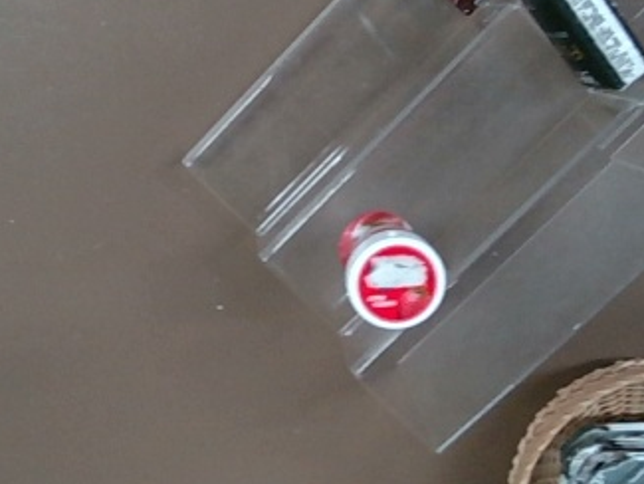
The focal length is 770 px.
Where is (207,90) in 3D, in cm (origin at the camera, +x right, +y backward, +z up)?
(-8.6, -56.6, 11.3)

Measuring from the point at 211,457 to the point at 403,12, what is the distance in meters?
0.386

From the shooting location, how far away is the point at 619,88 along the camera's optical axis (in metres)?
0.450

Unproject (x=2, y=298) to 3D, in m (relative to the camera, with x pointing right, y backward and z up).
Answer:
(-0.254, -0.593, -0.045)

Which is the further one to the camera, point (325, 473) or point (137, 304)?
point (325, 473)

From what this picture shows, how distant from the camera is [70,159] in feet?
1.875

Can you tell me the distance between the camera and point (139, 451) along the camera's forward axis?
0.630m

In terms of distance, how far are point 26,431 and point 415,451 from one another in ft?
1.060

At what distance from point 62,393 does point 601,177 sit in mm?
438

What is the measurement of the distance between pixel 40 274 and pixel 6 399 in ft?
0.368

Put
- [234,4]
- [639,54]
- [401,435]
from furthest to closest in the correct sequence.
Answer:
[401,435], [234,4], [639,54]

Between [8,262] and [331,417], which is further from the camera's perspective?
[331,417]

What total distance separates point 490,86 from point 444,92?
3.3 centimetres

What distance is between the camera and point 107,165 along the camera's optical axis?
57.4 centimetres

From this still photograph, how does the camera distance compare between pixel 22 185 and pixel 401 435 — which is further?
pixel 401 435

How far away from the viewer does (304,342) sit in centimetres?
61.6

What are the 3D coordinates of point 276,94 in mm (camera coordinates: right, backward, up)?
(-35, -570, 111)

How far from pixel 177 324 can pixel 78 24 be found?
0.791ft

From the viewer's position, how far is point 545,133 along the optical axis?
22.70 inches

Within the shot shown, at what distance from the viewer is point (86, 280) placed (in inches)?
23.37

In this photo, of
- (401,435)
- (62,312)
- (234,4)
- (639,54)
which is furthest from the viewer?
(401,435)

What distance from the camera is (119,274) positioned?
59.4cm

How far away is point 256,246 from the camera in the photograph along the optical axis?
597 mm
